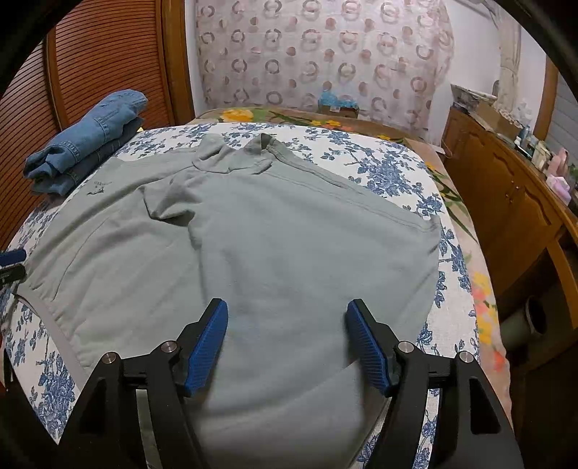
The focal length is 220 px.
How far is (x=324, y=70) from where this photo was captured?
146.3 cm

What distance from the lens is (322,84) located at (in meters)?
1.56

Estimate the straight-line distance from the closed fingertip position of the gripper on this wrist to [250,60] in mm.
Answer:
2207

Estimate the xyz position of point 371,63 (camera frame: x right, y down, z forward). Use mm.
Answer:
(720, -1526, 1302)

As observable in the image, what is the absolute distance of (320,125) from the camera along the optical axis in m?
1.08

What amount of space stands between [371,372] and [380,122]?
214.0 centimetres

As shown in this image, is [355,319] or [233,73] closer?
[355,319]

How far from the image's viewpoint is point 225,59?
150.7 cm

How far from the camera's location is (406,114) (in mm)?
1523

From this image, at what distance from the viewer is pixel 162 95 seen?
2.969 ft

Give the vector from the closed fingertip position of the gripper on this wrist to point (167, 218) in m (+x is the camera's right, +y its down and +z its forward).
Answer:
(-0.103, -0.062, 0.051)

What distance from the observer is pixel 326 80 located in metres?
1.52

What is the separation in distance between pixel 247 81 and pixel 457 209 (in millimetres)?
1975

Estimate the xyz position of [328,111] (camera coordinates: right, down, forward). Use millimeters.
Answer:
(343, -1063, 1518)

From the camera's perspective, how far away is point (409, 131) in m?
1.63

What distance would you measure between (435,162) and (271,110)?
3.281 feet

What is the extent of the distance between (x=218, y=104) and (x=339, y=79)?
1202mm

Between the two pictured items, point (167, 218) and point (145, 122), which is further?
point (145, 122)

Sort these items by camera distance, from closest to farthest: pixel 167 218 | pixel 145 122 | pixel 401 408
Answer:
pixel 401 408
pixel 167 218
pixel 145 122

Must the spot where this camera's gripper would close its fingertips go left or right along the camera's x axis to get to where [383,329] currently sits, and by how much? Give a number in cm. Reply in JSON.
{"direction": "right", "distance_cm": 4.1}

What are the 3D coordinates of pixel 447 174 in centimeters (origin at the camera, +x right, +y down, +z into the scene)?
(83.8, -38.2, 90.6)

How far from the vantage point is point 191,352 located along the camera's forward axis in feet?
0.24

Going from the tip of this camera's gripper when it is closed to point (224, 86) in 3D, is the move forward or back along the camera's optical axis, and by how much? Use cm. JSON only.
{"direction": "forward", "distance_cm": 160.1}

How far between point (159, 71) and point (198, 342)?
4.498 feet

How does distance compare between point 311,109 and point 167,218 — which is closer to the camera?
point 167,218

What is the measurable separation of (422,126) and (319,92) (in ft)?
3.21

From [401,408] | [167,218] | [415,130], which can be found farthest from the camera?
[415,130]
